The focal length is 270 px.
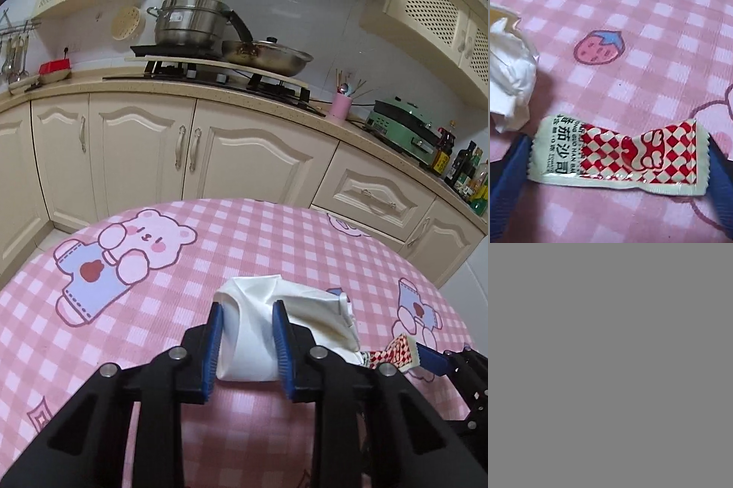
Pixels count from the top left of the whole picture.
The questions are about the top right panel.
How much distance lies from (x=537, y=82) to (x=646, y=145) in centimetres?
6.9

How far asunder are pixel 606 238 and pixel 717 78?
104mm

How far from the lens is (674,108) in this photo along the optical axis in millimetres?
135

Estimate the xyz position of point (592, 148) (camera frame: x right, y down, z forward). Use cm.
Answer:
(-0.9, 1.2, 12.0)

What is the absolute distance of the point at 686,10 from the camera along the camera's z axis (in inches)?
6.64

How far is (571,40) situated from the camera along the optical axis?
0.156 meters

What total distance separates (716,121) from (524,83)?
0.096 m

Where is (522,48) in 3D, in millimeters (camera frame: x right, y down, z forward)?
(-41, -32, 114)

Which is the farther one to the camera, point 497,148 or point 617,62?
point 617,62

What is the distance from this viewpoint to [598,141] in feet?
0.396

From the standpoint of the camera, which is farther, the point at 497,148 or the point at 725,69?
the point at 725,69

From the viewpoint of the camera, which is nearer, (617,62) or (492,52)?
(492,52)

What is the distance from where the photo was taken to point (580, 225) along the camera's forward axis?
109mm

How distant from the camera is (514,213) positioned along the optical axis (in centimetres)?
11.0

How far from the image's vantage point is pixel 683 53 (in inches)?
5.95

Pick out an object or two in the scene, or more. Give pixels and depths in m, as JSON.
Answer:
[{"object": "sauce packet", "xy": [619, 157], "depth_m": 0.119}]

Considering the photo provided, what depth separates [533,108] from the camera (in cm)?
13.4

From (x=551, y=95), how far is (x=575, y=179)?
0.048 m
